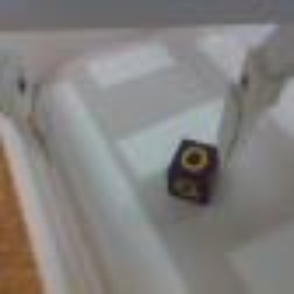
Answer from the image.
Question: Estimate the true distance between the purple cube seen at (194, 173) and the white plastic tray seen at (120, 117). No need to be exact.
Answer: 12cm

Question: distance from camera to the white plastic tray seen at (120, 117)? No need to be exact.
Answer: 38cm

